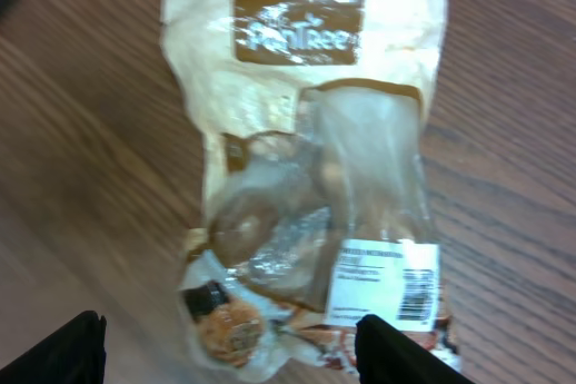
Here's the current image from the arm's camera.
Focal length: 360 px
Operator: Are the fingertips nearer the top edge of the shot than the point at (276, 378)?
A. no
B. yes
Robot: B
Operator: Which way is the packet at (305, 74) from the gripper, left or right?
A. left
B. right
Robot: B
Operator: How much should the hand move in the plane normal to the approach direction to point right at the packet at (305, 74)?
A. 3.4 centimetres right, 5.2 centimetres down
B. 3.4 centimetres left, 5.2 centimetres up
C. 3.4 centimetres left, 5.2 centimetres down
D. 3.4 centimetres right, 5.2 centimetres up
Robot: D
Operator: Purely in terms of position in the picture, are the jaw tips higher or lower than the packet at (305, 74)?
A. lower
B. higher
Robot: A
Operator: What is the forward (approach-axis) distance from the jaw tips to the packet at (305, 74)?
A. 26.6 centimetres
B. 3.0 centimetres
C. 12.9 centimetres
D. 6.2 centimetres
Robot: C
